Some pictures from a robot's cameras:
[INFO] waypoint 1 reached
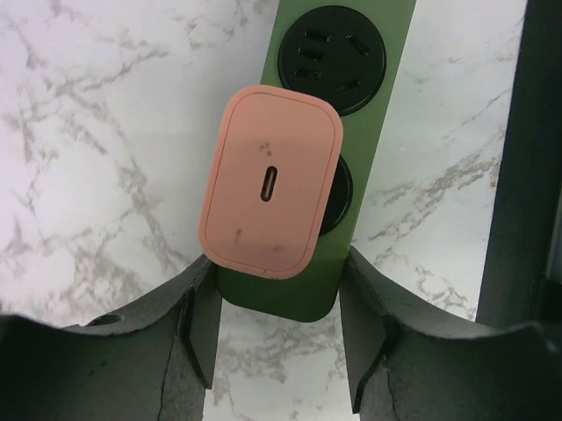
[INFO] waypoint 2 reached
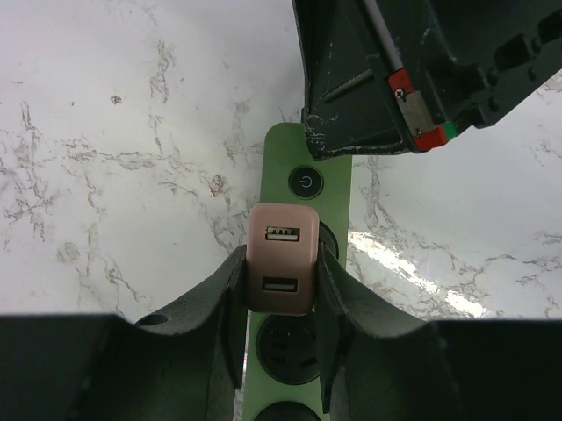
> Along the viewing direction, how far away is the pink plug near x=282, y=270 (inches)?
4.9 inches
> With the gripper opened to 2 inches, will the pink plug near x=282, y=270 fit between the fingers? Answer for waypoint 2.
yes
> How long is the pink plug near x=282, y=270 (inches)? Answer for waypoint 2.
1.6 inches
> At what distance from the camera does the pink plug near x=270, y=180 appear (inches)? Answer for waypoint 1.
3.9 inches
